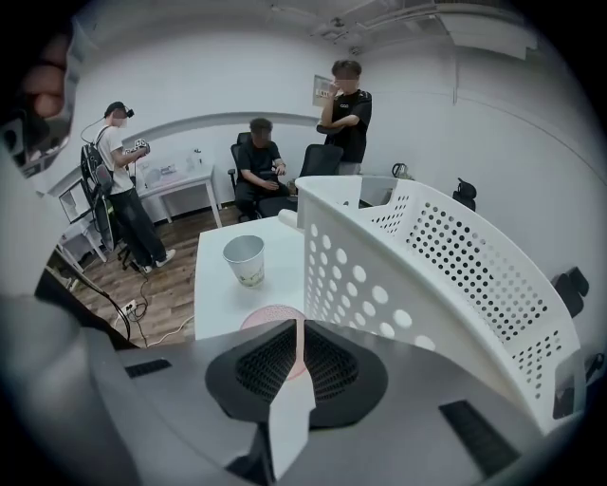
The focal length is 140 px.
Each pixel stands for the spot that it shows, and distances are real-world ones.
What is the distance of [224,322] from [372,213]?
30.1cm

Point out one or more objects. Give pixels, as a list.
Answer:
- pale paper cup (245, 257)
- pink cup (268, 320)
- basket wall (446, 267)

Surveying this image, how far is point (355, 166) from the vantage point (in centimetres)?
120.1

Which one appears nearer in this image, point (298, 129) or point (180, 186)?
point (180, 186)

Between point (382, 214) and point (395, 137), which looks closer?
point (382, 214)

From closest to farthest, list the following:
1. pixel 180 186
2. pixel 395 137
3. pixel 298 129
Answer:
pixel 180 186 < pixel 395 137 < pixel 298 129

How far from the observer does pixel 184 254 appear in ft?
4.593

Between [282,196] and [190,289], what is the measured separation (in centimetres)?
134.1

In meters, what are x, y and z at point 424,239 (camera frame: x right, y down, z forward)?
(0.230, -0.020, 0.215)

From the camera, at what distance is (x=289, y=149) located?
2.199 metres

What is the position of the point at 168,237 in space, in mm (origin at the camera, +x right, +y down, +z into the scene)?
(-1842, -178, 1612)

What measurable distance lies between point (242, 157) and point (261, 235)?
147.9cm

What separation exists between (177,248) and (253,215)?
1053 mm

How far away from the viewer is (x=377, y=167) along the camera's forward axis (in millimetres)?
2117

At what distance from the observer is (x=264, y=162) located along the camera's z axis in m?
1.510

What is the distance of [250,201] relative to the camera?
1378mm

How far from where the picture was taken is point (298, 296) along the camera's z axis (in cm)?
27.7

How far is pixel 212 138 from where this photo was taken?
1585mm
